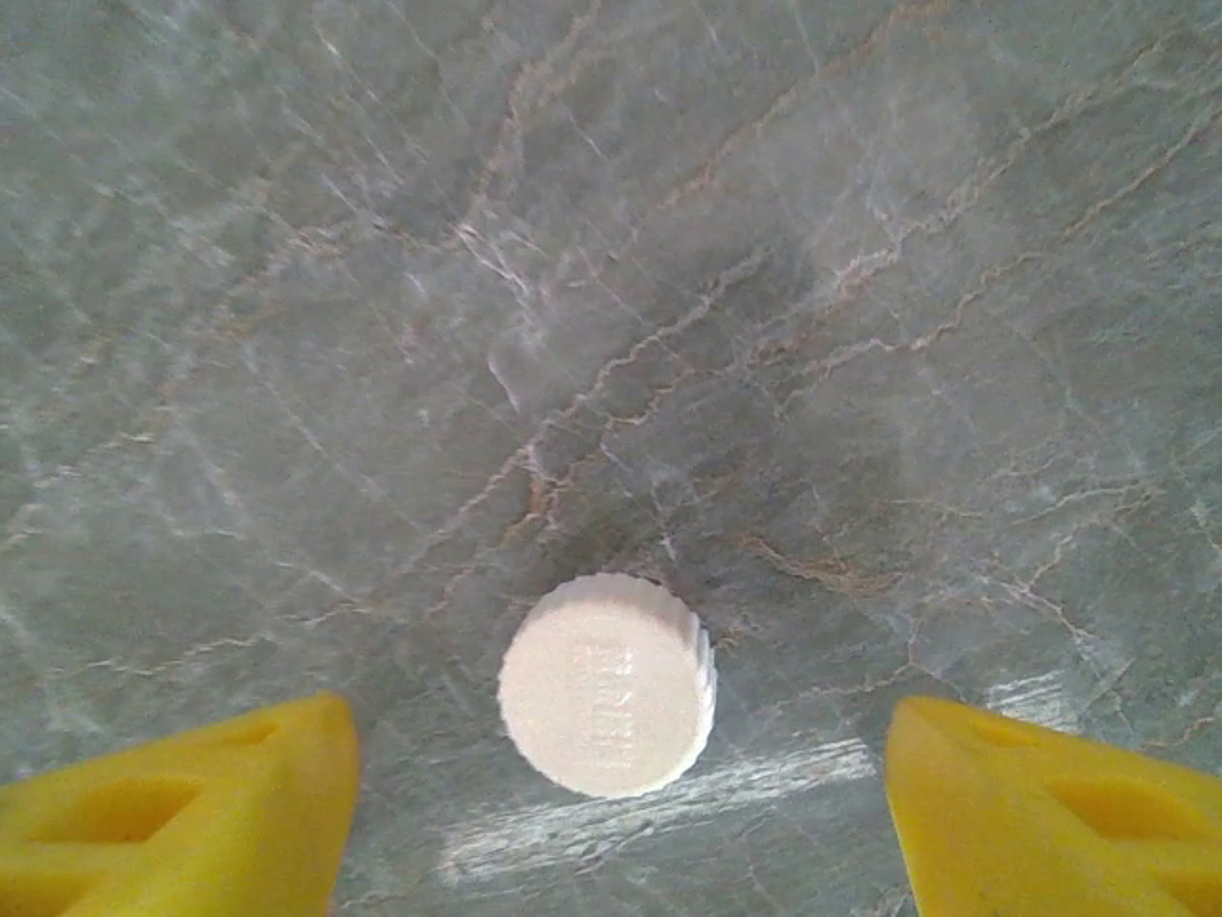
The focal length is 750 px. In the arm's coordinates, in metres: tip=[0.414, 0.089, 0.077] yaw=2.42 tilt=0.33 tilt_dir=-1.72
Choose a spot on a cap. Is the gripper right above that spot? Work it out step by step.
Cap: pixel (608, 682)
Where the gripper would land: (668, 596)
Gap right in the picture ≈ -0.011 m
Gap up in the picture ≈ -0.015 m
Picture right, in the arm's axes = (cos(yaw), sin(yaw)) = (cos(2.42), sin(2.42)) = (-0.751, 0.661)
Picture up, in the arm's axes = (-sin(yaw), cos(yaw)) = (-0.661, -0.751)
Move = gap right · picture right + gap up · picture up = -0.011 · (-0.751, 0.661) + (-0.015) · (-0.661, -0.751) = (0.018, 0.004) m
Target = tip + move = (0.414, 0.089) + (0.018, 0.004) = (0.432, 0.093) m
Length of the move = √(0.018² + 0.004²) = 0.018 m
Lined up (within 0.02 m)? 0.018 < 0.02, so yes
